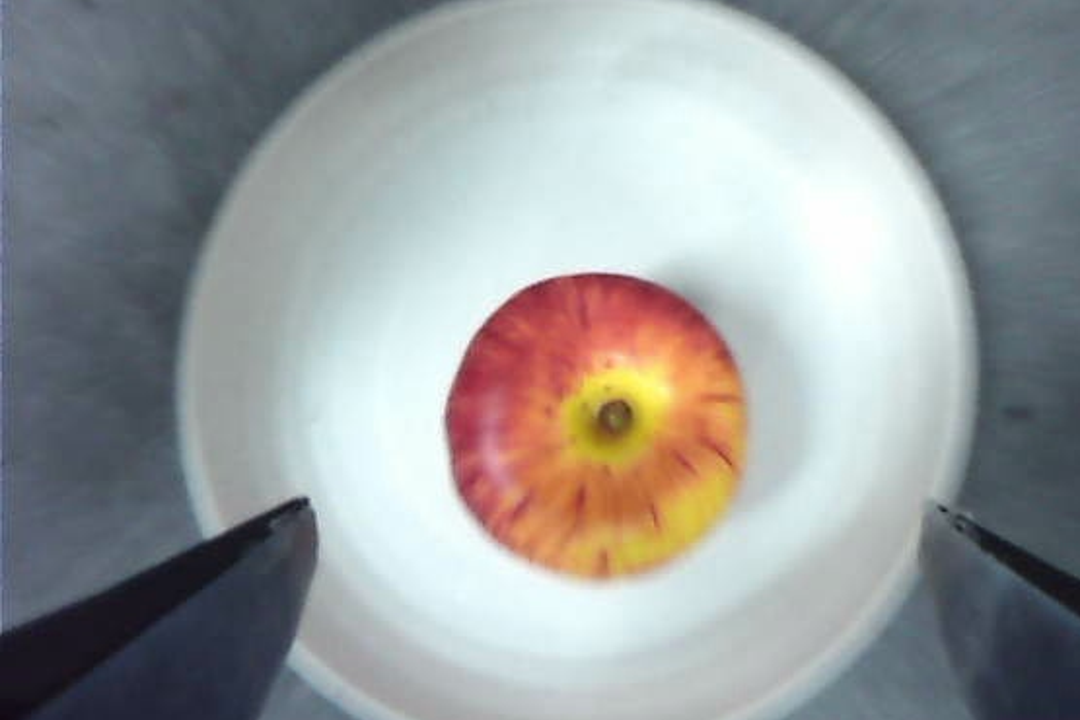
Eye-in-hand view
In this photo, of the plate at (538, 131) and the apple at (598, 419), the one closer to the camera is the apple.
